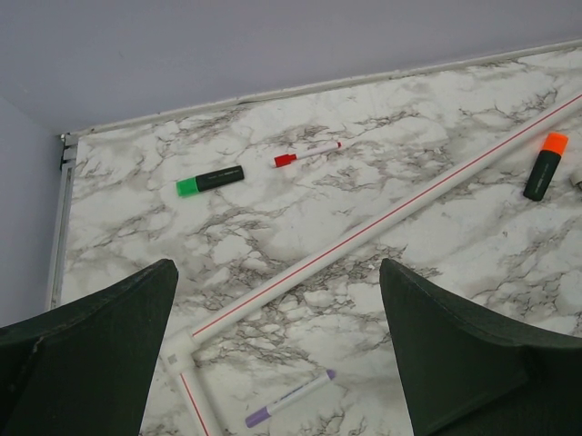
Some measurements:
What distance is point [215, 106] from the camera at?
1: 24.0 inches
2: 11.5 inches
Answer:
1: 24.0 inches
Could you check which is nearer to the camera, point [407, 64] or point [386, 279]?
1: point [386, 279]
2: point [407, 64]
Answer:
1: point [386, 279]
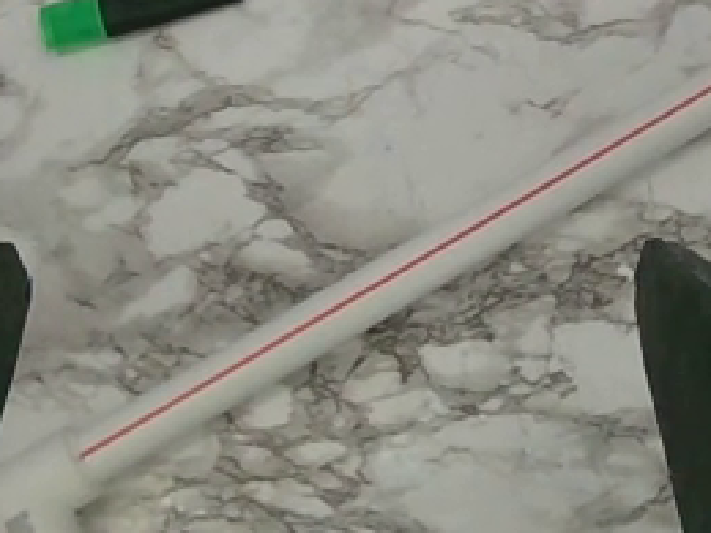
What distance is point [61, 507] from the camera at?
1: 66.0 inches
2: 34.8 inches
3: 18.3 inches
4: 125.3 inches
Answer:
3: 18.3 inches
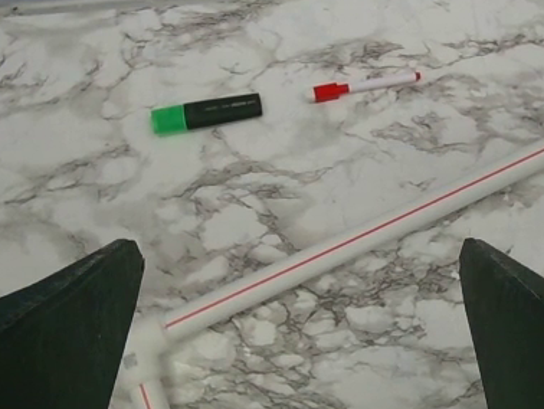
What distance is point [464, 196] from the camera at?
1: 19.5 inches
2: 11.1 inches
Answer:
1: 19.5 inches
